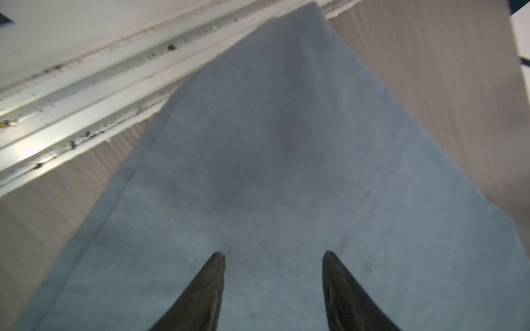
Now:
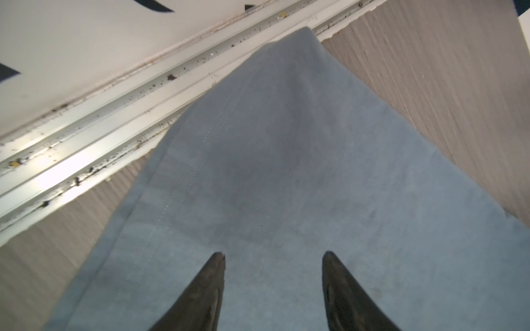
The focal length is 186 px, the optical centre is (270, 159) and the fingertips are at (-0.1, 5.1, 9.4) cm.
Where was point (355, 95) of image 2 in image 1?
[357, 75]
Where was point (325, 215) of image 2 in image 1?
[323, 191]
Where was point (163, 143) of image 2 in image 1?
[166, 108]
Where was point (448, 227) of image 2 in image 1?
[435, 209]
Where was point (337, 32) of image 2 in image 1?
[343, 12]
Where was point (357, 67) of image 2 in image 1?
[361, 49]
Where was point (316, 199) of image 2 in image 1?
[315, 175]
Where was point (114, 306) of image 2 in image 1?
[114, 267]
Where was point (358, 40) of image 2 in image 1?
[363, 22]
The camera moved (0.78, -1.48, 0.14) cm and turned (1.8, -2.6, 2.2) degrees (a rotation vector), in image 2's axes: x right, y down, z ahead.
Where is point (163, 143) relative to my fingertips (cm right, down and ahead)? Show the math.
In image 1: (166, 108)
Lens distortion: small
With the camera's turn undone = (166, 108) rotated by (-1.8, 2.6, -2.2) degrees = (176, 119)
Shift in y = 119 - 143 = -24 px
Pixels from centre = 119 - 159 = -40 px
Depth = (focal length * move down - pixels from centre * move ahead) / shift = (186 * (-1.48) - (-40) * 0.14) / (-24) = (-275.28 - (-5.6)) / (-24) = -269.68 / (-24) = 11.2 cm
Right of the camera = (x - centre x) * depth / focal length = (163 - 270) * 11.2 / 186 = -6.4 cm
Down from the camera = (y - centre y) * depth / focal length = (143 - 159) * 11.2 / 186 = -1.0 cm
Offset = (right, down, depth) - fingertips = (-6.4, -1.0, 11.2) - (-0.1, 5.1, 9.4) = (-6.3, -6.1, 1.8) cm
Would the fingertips close on that exact spot? no
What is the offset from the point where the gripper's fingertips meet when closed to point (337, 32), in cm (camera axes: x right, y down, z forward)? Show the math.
In image 1: (343, 12)
Lens distortion: small
With the camera's turn undone = (343, 12) rotated by (-1.8, 2.6, -2.2) degrees = (345, 16)
Shift in y = 16 - 32 = -16 px
Pixels from centre = 16 - 159 = -143 px
Depth = (focal length * move down - pixels from centre * move ahead) / shift = (186 * (-1.48) - (-143) * 0.14) / (-16) = (-275.28 - (-20.02)) / (-16) = -255.26 / (-16) = 16.0 cm
Right of the camera: about 5.7 cm
Down from the camera: about -10.2 cm
Offset = (right, down, depth) - fingertips = (5.7, -10.2, 16.0) - (-0.1, 5.1, 9.4) = (5.8, -15.3, 6.6) cm
Would the fingertips close on that exact spot? no
